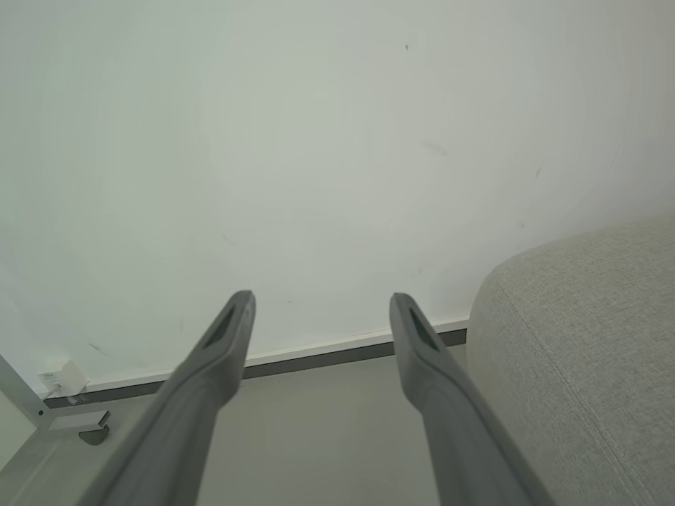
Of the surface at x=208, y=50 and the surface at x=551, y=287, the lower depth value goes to the surface at x=551, y=287.
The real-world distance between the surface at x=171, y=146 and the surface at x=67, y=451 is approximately 31.8 in.
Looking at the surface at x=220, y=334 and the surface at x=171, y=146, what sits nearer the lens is the surface at x=220, y=334.
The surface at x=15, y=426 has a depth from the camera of 27.7 in.
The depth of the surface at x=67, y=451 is 30.6 in.
